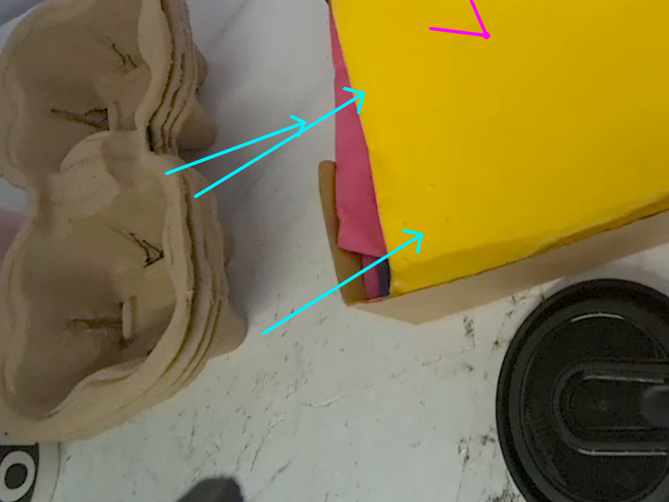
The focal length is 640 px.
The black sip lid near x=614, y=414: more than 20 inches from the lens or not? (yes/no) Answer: No
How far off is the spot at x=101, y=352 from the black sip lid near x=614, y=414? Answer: 9.4 inches
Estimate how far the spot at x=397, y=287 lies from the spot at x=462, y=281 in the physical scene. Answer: 1.0 inches
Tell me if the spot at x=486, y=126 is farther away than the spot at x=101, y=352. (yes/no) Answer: No
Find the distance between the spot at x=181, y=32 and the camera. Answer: 13.5 inches
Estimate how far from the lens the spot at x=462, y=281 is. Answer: 9.2 inches
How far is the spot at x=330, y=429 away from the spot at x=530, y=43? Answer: 7.1 inches
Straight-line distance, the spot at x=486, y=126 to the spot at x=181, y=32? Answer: 6.9 inches
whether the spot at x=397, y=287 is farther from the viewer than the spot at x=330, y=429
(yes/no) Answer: No
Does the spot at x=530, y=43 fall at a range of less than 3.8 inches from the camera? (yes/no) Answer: No
